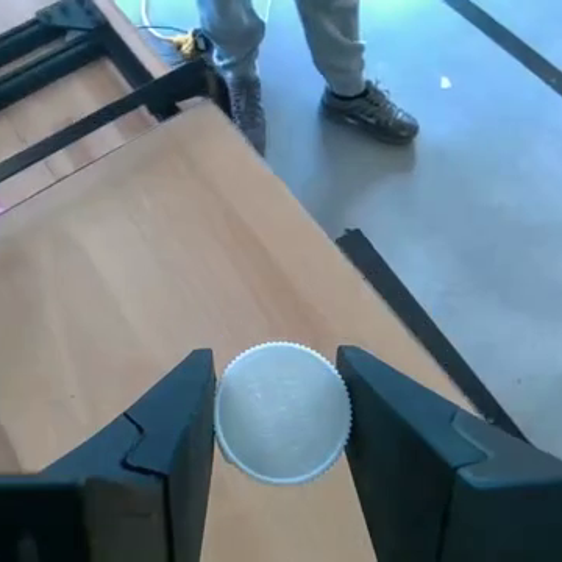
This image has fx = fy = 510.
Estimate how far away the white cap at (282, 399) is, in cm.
9.3
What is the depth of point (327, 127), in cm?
151.9
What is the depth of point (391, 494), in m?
0.078
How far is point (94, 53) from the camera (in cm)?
52.2
